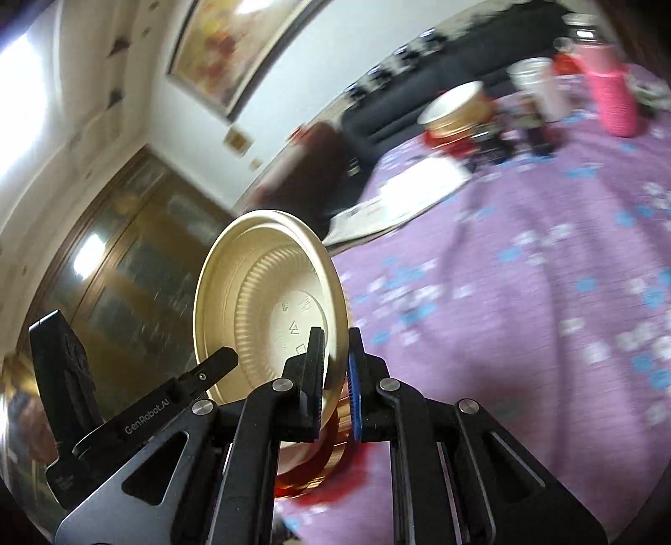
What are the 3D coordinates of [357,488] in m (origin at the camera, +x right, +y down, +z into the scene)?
(0.027, 0.227, 0.203)

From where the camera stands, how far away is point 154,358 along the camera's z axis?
7.697 ft

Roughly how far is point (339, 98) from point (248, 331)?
185.6 centimetres

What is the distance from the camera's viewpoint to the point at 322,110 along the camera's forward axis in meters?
1.673

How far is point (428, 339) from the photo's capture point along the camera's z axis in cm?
27.4

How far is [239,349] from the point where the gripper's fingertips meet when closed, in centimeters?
10.2

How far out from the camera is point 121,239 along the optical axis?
228.7 centimetres

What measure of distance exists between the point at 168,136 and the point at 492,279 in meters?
3.489

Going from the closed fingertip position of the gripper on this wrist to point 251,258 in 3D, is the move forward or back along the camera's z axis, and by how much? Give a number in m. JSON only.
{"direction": "forward", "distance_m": 0.059}

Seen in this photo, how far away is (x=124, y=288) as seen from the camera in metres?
2.254

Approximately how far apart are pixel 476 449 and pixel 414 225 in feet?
1.350

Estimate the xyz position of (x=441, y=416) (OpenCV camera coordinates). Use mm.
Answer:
(34, 44, 65)

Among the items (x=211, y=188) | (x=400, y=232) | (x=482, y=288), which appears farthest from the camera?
(x=211, y=188)

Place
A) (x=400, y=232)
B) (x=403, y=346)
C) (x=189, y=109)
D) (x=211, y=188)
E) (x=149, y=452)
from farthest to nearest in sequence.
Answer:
1. (x=211, y=188)
2. (x=189, y=109)
3. (x=400, y=232)
4. (x=403, y=346)
5. (x=149, y=452)

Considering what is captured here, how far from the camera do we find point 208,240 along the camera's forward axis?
302.8cm

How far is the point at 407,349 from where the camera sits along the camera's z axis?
28.9cm

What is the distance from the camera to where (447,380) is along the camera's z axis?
0.227 m

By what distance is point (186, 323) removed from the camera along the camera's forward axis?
2.676 m

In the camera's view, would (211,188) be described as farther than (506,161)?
Yes

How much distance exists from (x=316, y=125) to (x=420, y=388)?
6.251ft

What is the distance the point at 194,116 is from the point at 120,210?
4.796 ft

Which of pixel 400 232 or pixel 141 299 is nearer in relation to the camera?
pixel 400 232

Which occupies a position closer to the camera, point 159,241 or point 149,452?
point 149,452

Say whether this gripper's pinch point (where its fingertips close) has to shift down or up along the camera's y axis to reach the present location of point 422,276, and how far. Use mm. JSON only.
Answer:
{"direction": "up", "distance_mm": 33}

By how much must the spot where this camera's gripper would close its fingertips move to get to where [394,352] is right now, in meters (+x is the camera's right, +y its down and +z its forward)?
(0.075, 0.060, 0.171)

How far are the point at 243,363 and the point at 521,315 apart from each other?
0.257 metres

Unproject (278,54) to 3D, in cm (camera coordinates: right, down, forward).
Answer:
(-38.4, -157.5, 132.3)
